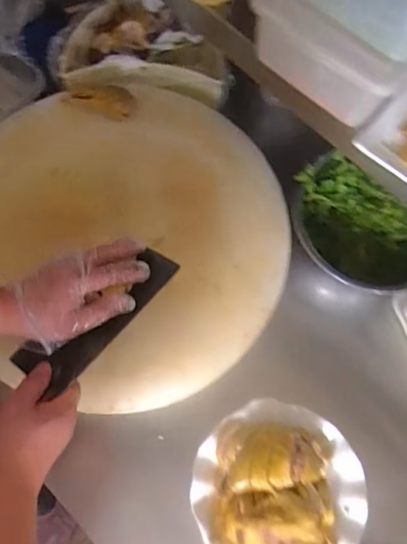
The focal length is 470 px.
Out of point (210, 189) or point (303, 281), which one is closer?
point (210, 189)

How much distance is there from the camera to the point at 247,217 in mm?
632

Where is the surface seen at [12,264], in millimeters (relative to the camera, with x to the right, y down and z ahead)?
(-256, -10, 618)

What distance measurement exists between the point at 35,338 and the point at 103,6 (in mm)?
545

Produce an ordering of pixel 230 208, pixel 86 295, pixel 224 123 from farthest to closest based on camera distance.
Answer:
pixel 224 123, pixel 230 208, pixel 86 295

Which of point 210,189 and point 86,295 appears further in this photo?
point 210,189

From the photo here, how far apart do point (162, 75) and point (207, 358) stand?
42.8 cm

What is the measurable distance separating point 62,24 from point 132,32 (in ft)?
0.357

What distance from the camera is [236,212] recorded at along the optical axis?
0.634 m

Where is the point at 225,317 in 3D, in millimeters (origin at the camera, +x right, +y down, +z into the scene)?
(28, 58, 592)

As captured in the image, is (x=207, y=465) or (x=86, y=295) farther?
(x=207, y=465)

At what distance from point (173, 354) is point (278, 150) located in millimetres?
369

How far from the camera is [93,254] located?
20.88 inches

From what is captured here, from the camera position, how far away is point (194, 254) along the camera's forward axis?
61.0 centimetres

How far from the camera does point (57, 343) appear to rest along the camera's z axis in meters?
0.501

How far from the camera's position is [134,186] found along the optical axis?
0.647 meters

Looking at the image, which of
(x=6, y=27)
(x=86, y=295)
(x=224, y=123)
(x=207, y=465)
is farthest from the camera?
(x=6, y=27)

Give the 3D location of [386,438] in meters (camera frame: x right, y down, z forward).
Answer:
(0.373, 0.339, 0.941)

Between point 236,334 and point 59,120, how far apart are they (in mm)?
395

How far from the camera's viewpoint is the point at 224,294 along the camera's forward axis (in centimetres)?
59.9

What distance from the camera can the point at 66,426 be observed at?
1.503ft

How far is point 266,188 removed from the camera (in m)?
0.644

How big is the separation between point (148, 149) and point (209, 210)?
13.0 centimetres
